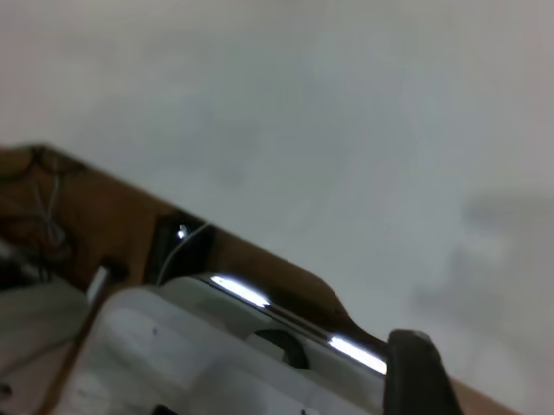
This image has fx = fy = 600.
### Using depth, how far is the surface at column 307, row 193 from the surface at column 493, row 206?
approx. 0.154 meters

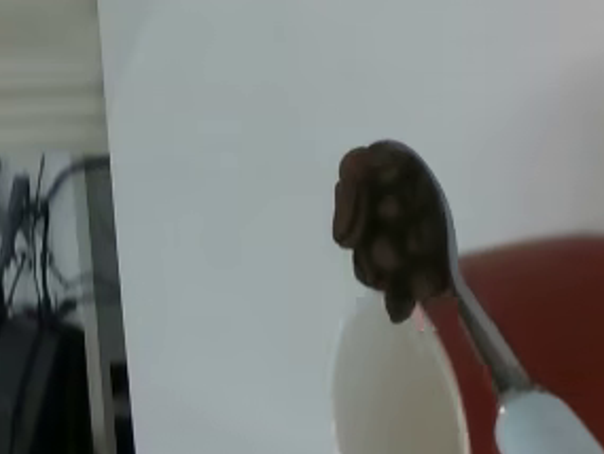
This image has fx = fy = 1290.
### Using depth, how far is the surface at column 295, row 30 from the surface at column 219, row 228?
approx. 0.151 meters

